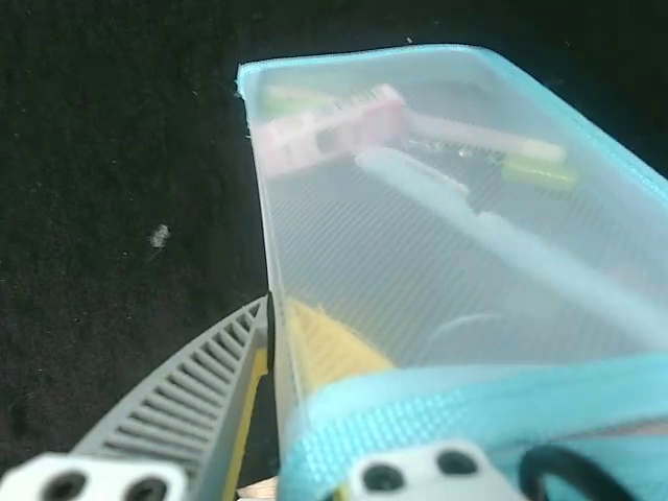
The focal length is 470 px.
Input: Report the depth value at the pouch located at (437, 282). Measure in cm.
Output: 18.9 cm.
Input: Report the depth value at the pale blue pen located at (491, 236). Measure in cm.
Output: 20.4 cm.
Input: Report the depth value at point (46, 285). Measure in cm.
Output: 24.3 cm.
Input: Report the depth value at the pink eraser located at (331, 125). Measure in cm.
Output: 21.1 cm.
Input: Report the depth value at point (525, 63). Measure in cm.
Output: 23.4 cm.
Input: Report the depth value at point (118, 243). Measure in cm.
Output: 24.0 cm.
